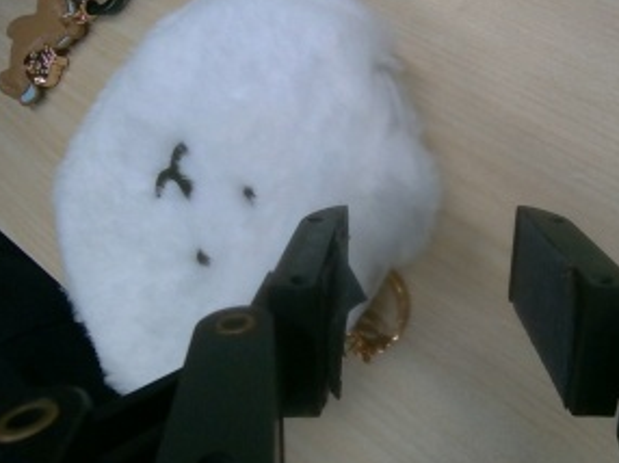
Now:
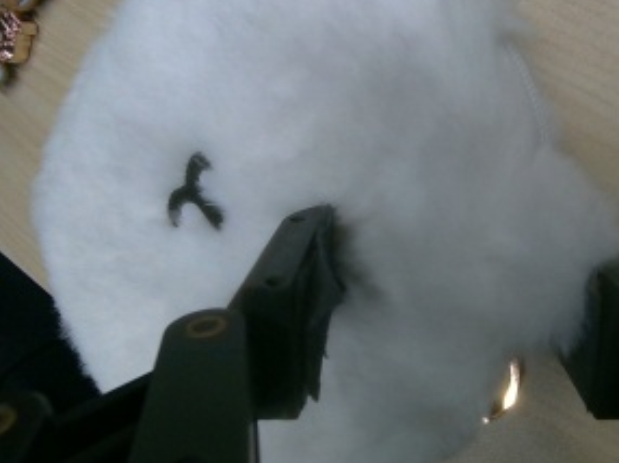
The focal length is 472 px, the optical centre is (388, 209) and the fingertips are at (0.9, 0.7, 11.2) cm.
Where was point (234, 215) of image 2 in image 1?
[200, 185]
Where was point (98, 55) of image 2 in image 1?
[119, 75]
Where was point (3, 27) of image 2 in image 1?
[42, 59]
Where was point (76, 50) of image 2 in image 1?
[97, 78]
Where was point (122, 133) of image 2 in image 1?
[129, 127]
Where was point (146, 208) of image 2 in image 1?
[139, 183]
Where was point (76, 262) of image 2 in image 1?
[83, 225]
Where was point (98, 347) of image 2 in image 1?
[92, 292]
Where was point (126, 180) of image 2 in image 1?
[128, 163]
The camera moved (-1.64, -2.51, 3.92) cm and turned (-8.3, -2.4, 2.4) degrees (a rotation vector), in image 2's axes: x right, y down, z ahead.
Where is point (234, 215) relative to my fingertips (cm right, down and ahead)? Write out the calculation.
Match in image 1: (200, 185)
Lens distortion: small
Without the rotation = (200, 185) rotated by (8.3, 2.4, -2.4) degrees = (217, 124)
Disparity in y = 124 - 215 = -91 px
Pixels from centre = 124 - 209 = -85 px
Depth = (focal length * move down - pixels from centre * move ahead) / disparity = (472 * (-2.51) - (-85) * 3.92) / (-91) = (-1184.72 - (-333.2)) / (-91) = -851.52 / (-91) = 9.4 cm
Right of the camera = (x - centre x) * depth / focal length = (234 - 388) * 9.4 / 472 = -3.1 cm
Down from the camera = (y - centre y) * depth / focal length = (215 - 209) * 9.4 / 472 = 0.1 cm
Offset = (right, down, depth) - fingertips = (-3.1, 0.1, 9.4) - (0.9, 0.7, 11.2) = (-4.0, -0.6, -1.8) cm
Would the fingertips close on that exact spot? maybe
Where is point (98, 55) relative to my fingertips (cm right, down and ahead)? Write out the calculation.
Match in image 1: (119, 75)
Lens distortion: small
Without the rotation = (119, 75) rotated by (8.3, 2.4, -2.4) degrees = (125, 13)
Disparity in y = 13 - 55 = -42 px
Pixels from centre = 13 - 209 = -196 px
Depth = (focal length * move down - pixels from centre * move ahead) / disparity = (472 * (-2.51) - (-196) * 3.92) / (-42) = (-1184.72 - (-768.32)) / (-42) = -416.4 / (-42) = 9.9 cm
Right of the camera = (x - centre x) * depth / focal length = (98 - 388) * 9.9 / 472 = -6.1 cm
Down from the camera = (y - centre y) * depth / focal length = (55 - 209) * 9.9 / 472 = -3.2 cm
Offset = (right, down, depth) - fingertips = (-6.1, -3.2, 9.9) - (0.9, 0.7, 11.2) = (-7.0, -3.9, -1.3) cm
Would the fingertips close on that exact spot? no
